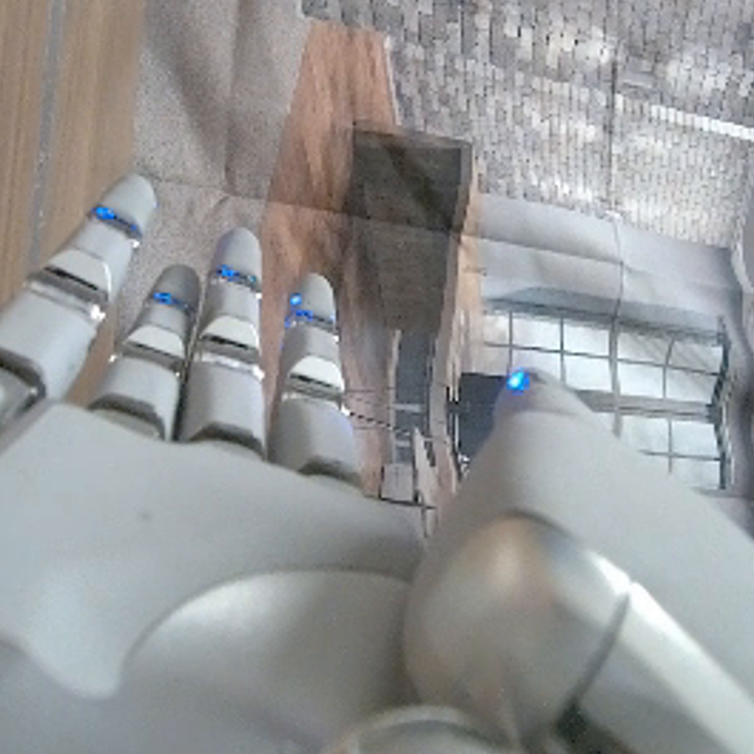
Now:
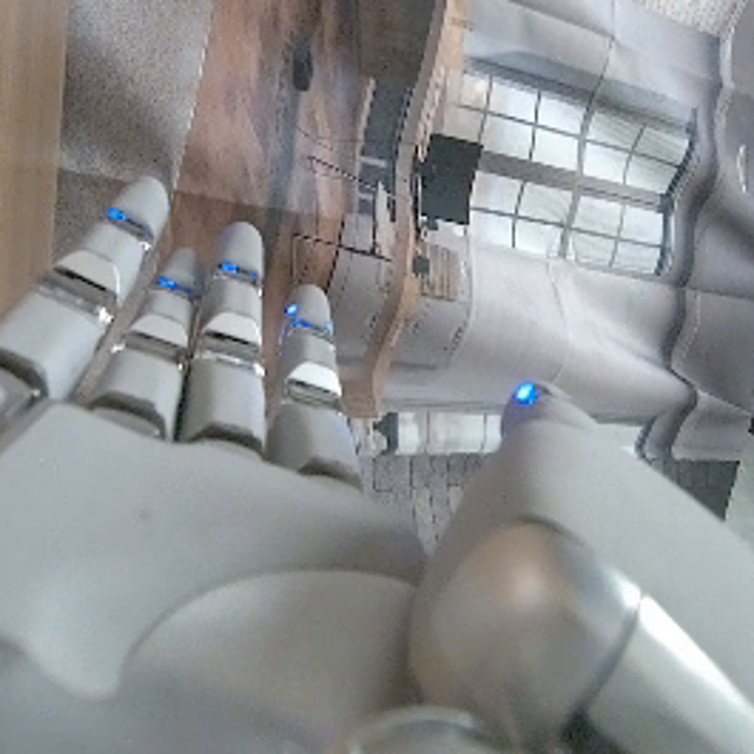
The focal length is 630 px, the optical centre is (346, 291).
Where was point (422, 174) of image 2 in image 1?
[458, 413]
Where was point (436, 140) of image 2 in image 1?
[467, 379]
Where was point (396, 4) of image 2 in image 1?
[412, 262]
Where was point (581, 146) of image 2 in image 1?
[613, 366]
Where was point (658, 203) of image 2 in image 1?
[706, 413]
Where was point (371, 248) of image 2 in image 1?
[413, 497]
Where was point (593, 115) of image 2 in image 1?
[618, 336]
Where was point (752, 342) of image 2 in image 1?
out of view
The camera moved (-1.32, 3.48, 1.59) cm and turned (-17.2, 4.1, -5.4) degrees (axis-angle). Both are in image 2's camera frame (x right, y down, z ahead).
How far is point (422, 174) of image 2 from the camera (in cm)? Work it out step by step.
Match in image 1: (458, 413)
Lens distortion: small, but non-square pixels can throw off triangulation
Depth ≈ 60.7 cm
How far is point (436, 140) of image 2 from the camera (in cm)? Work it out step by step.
Match in image 1: (467, 379)
Lens distortion: small, but non-square pixels can throw off triangulation
Depth ≈ 60.4 cm
